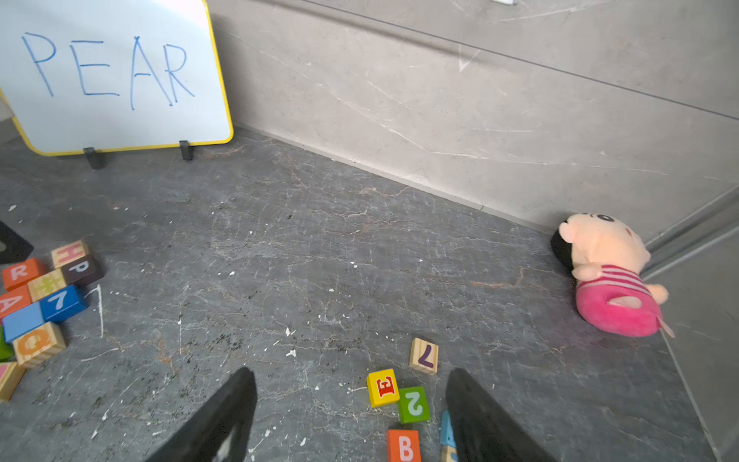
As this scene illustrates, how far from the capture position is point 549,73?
14.54 inches

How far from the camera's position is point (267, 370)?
0.29m

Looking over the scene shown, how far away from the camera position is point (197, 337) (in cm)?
30.1

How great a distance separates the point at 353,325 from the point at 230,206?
26.8 cm

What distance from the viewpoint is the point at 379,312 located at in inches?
13.86

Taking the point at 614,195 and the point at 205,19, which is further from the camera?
the point at 614,195

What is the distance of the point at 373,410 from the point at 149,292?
0.30 m

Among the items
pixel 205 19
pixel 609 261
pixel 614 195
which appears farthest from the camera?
pixel 614 195

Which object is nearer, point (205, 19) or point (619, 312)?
point (619, 312)

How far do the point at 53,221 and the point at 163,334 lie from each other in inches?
9.80

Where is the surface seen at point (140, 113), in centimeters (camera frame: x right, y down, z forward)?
(-35.9, -18.3, 43.2)

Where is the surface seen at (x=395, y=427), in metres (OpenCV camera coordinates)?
(0.043, 0.195, 0.276)

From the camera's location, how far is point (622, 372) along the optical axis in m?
0.35

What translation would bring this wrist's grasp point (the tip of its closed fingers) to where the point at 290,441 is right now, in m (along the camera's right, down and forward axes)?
(-0.065, 0.144, 0.162)

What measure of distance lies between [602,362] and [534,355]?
10.0 centimetres

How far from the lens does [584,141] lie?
414 millimetres

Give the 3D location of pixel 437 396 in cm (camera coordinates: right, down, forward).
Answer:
(9.5, 17.9, 30.0)

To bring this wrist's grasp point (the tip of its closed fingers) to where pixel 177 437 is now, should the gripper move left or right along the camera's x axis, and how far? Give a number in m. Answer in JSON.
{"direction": "left", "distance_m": 0.044}

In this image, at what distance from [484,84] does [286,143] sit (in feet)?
1.23

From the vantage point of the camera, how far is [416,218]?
46.9cm

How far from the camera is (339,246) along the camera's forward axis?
1.334 feet

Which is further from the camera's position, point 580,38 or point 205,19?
point 205,19

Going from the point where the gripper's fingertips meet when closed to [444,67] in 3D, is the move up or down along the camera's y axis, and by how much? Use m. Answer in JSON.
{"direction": "up", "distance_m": 0.289}

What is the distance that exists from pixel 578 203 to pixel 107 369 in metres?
0.73

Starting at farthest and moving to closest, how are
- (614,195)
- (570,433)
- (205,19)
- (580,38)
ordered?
(614,195) > (205,19) > (580,38) > (570,433)

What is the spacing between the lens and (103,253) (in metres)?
0.35

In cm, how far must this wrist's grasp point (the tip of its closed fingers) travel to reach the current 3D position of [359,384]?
23.1
